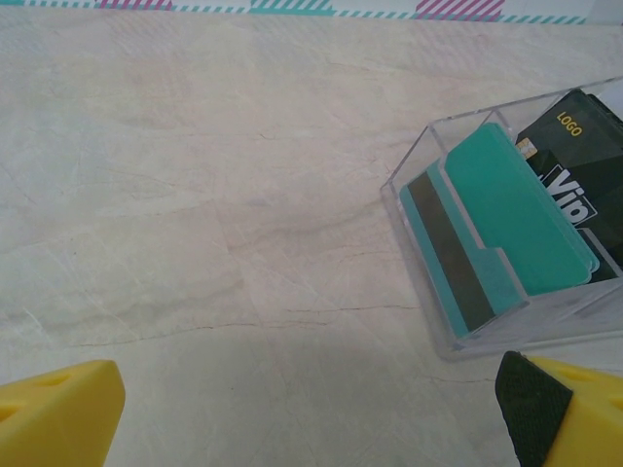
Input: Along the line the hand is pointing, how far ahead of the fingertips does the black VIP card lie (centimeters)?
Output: 10.1
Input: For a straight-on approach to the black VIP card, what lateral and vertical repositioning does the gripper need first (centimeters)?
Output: right: 11.5 / up: 3.3
